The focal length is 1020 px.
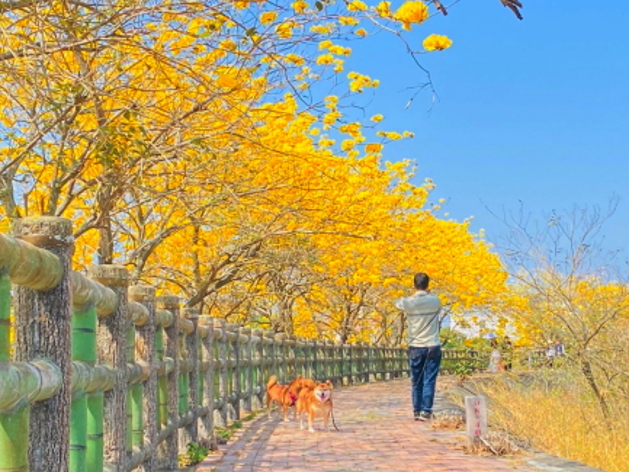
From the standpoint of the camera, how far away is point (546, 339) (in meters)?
14.2

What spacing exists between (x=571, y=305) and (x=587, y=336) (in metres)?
0.42

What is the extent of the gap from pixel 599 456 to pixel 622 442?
3.84 ft

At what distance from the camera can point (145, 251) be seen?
549 inches

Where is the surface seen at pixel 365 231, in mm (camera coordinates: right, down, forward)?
(965, -82, 19371)

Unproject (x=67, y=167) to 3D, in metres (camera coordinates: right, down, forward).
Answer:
(-2.52, -0.70, 10.55)

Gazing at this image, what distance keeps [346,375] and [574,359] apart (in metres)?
17.0

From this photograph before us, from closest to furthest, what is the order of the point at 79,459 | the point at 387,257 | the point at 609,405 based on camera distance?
the point at 79,459 → the point at 609,405 → the point at 387,257

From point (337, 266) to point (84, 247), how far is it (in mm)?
6668

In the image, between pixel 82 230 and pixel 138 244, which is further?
pixel 138 244

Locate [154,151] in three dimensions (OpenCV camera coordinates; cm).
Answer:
(-152, -80, 980)

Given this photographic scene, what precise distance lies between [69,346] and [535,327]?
11113 millimetres

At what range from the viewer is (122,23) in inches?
281

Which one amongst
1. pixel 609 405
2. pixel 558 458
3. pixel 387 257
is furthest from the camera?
pixel 387 257

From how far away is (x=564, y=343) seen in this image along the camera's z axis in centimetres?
1298

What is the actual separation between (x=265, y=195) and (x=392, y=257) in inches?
425

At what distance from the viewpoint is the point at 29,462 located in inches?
158

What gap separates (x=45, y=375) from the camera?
3847 millimetres

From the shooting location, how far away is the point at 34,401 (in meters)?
3.90

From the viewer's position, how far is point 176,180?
12882mm

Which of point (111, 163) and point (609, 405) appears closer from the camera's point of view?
point (111, 163)

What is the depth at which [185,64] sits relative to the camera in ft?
21.3

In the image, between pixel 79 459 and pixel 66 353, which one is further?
pixel 79 459
